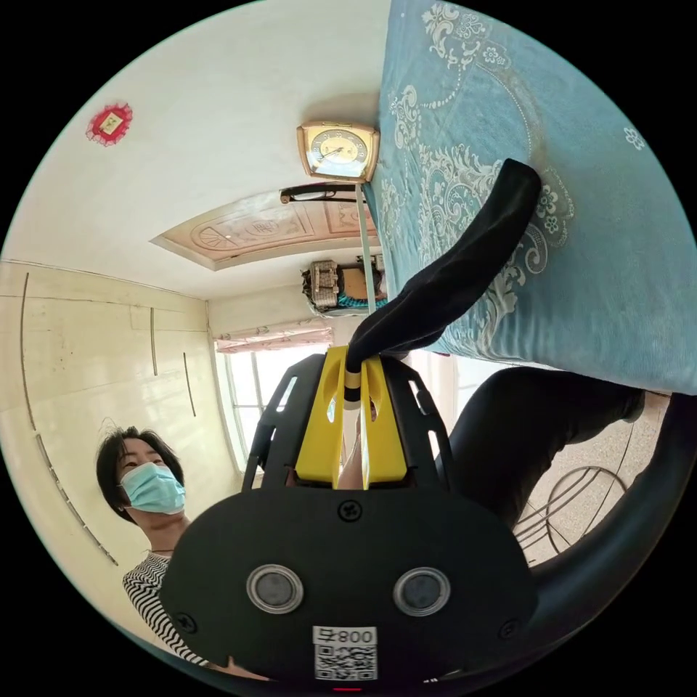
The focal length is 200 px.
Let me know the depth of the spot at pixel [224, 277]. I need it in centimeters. About 237.0 cm
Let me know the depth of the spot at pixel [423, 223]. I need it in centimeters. About 45.0 cm
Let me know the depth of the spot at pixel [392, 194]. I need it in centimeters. About 64.8 cm
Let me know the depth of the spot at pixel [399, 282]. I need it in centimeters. About 75.7 cm
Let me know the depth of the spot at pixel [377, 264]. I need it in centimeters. About 232.1 cm
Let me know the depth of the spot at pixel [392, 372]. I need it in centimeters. About 9.9 cm
